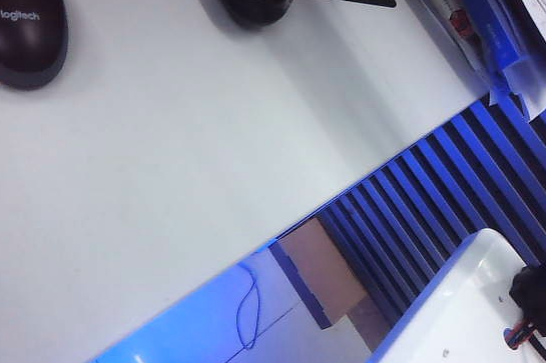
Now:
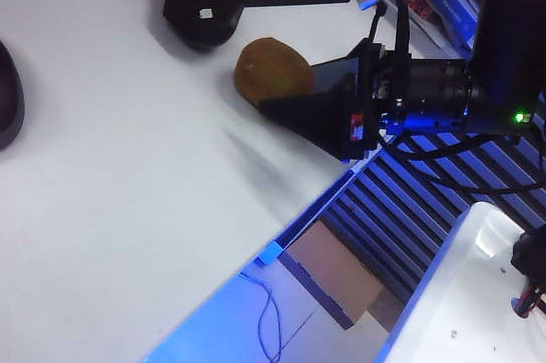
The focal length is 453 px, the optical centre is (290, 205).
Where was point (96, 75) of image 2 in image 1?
[141, 32]
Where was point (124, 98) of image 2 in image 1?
[165, 61]
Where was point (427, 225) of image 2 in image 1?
[421, 242]
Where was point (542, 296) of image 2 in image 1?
[534, 331]
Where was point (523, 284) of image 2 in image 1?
[518, 317]
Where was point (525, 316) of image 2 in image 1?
[515, 348]
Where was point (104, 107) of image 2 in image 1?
[144, 66]
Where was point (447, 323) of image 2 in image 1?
[440, 342]
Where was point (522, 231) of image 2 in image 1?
[524, 265]
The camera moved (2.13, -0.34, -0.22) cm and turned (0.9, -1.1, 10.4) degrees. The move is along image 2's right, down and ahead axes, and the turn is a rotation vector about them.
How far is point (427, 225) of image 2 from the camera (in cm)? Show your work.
In image 1: (421, 242)
Lens distortion: small
Corrected for the turn = (421, 242) rotated by (-0.9, 1.1, -10.4) degrees = (436, 224)
Parallax in x = 436 - 427 = 9 px, too small to triangulate
Depth: about 110.7 cm
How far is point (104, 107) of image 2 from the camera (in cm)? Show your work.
In image 1: (144, 66)
Lens distortion: small
Corrected for the turn = (144, 66) rotated by (-0.9, 1.1, -10.4) degrees = (132, 102)
Parallax in x = 132 - 104 = 28 px
Pixels from centre = 132 - 290 = -158 px
Depth = (focal length * move right - pixels from centre * move ahead) / parallax = (453 * 2.13 - (-158) * (-0.22)) / 28 = (964.89 - 34.76) / 28 = 930.13 / 28 = 33.2 cm
